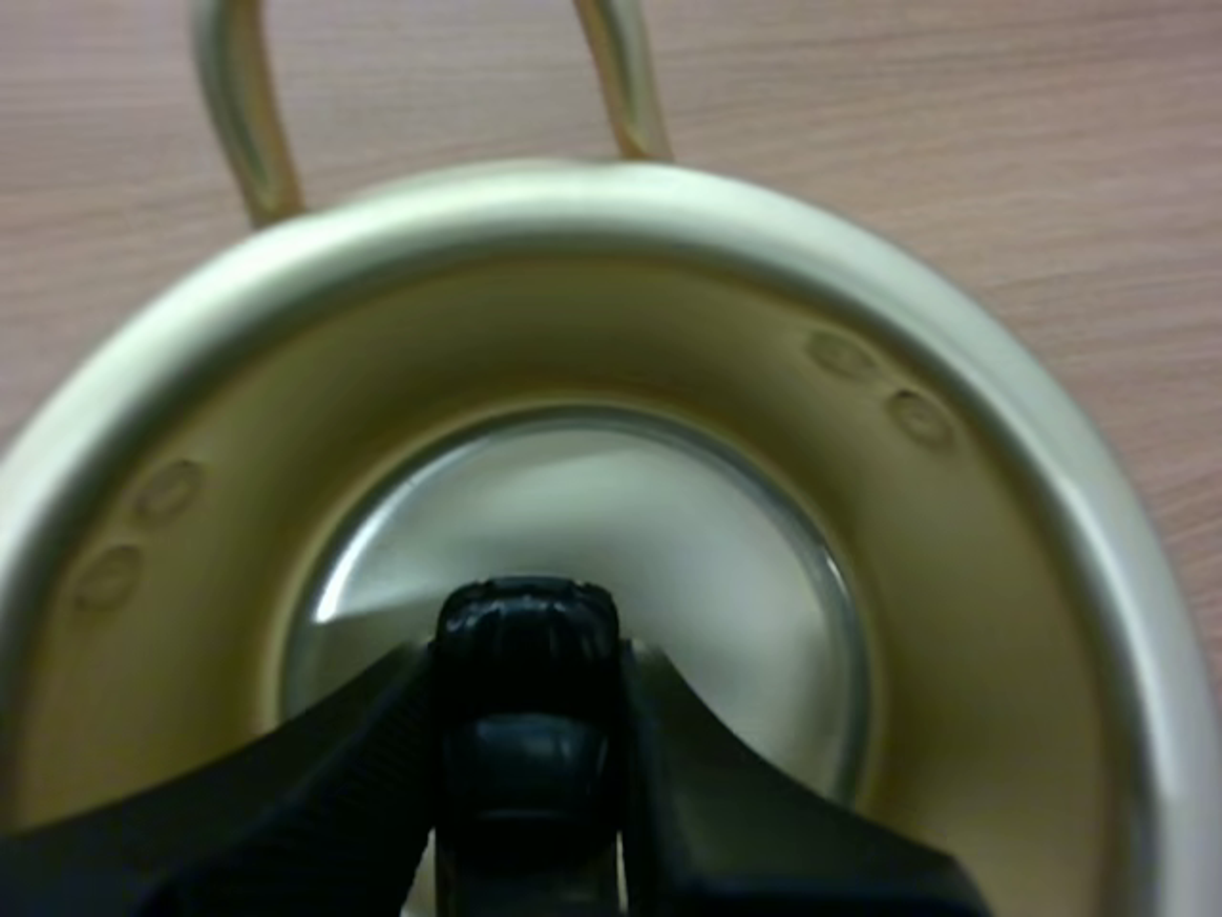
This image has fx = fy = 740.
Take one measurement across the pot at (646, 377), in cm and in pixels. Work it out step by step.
Physical span ≈ 14.4 cm
Opposite edges: (59, 391), (1130, 487)
Apparent span = sqrt((1130 - 59)^2 + (487 - 391)^2) = 1075 px
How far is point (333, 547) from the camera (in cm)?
15.5
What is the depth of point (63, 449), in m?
0.093
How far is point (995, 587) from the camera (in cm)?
11.6
